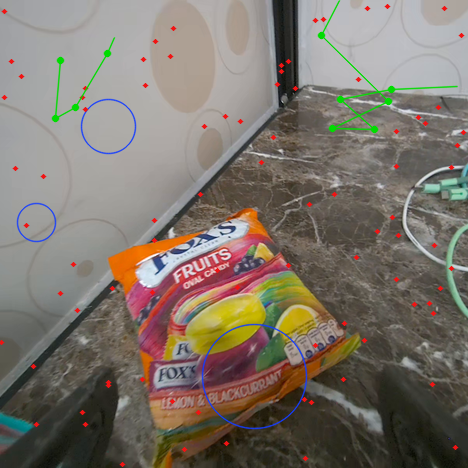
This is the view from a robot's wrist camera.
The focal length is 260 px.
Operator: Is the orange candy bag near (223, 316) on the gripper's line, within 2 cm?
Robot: No
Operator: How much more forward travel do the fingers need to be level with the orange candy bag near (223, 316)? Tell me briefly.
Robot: I'd say 6.9 cm.
